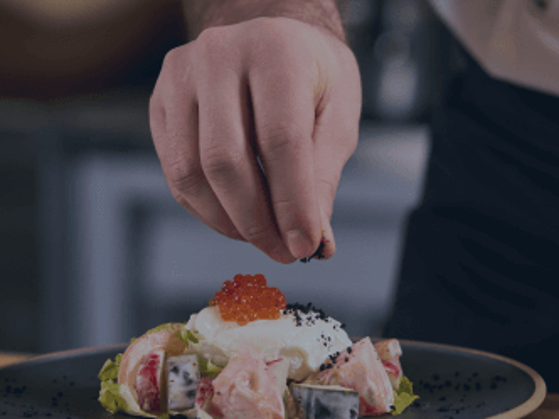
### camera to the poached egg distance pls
655 mm

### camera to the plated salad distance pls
603 mm

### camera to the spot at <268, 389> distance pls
596 mm

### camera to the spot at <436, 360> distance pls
687 mm

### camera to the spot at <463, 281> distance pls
842 mm

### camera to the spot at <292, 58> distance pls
601 mm

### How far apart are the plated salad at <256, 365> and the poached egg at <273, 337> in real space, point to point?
54 mm

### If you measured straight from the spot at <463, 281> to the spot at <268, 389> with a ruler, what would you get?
273 mm

